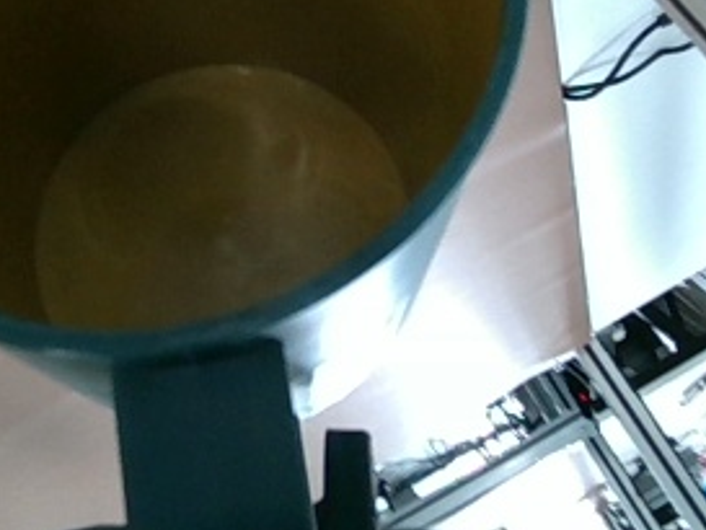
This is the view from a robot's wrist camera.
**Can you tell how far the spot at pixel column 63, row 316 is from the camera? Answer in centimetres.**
16.3 cm

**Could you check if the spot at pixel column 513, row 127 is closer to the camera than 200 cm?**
Yep

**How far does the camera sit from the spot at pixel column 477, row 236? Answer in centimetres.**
111.5 cm

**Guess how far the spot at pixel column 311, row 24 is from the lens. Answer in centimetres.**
15.3 cm

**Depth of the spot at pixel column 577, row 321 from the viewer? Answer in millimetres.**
1548 mm

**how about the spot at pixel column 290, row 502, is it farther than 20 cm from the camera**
Nope

